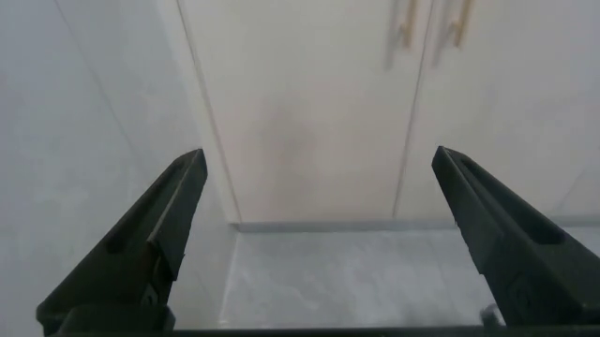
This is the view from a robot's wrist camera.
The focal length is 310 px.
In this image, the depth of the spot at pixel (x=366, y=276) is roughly 804 mm.
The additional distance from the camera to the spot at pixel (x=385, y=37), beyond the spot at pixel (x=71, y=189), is 176 mm.
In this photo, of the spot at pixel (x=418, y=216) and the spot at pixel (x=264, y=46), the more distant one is the spot at pixel (x=418, y=216).
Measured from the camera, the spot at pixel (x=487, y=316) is 726 mm away.
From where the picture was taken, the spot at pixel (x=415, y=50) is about 504 mm away.
